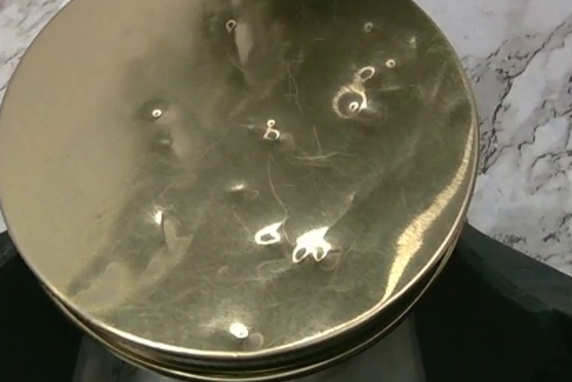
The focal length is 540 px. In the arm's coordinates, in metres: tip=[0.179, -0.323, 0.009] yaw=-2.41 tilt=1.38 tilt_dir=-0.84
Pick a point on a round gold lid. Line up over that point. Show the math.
Round gold lid: at (237, 155)
Going straight down, the gripper lands at: (250, 203)
Gap right in the image ≈ 0.000 m
Gap up in the image ≈ -0.016 m, after correcting for the viewing angle (in raw pixels, the point is above the landing spot)
Image right, in the arm's axes = (cos(yaw), sin(yaw)) = (cos(-2.41), sin(-2.41)) = (-0.744, -0.668)
Image up, in the arm's axes = (-sin(yaw), cos(yaw)) = (0.668, -0.744)
Move = gap right × image right + gap up × image up = 0.000 × (-0.744, -0.668) + (-0.016) × (0.668, -0.744) = (-0.011, 0.012) m
New position = tip + move = (0.179, -0.323) + (-0.011, 0.012) = (0.168, -0.311) m
Distance to move = √((-0.011)² + 0.012²) = 0.016 m
Lined up before moving (within 0.02 m)? 0.016 < 0.02, so yes
